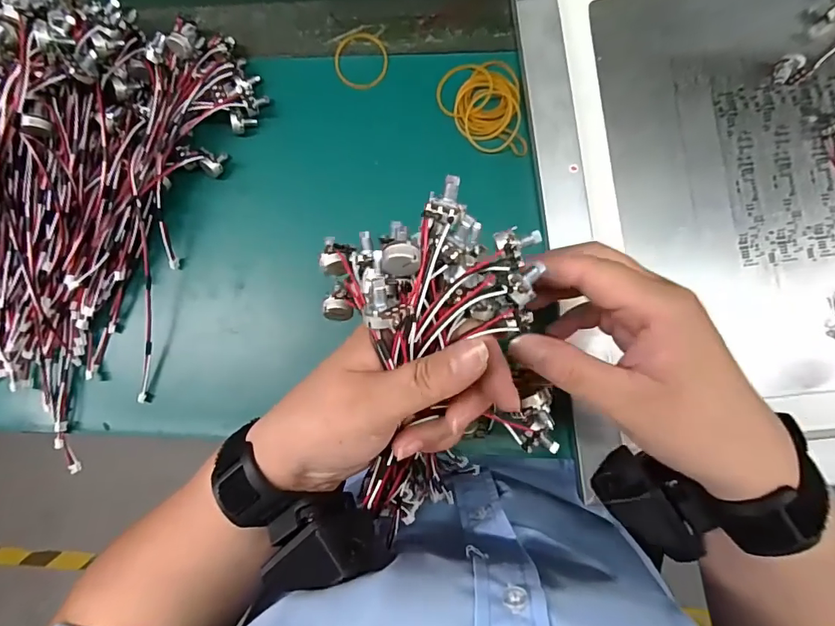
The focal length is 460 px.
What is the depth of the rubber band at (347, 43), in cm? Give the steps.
Endpoints: (361, 30), (361, 90)
True span ≈ 4.8 cm
Apparent span = 90 − 30 = 60 px
Depth = focal length × true span ÷ apparent span = 460 × 4.8 ÷ 60 = 36.8 cm
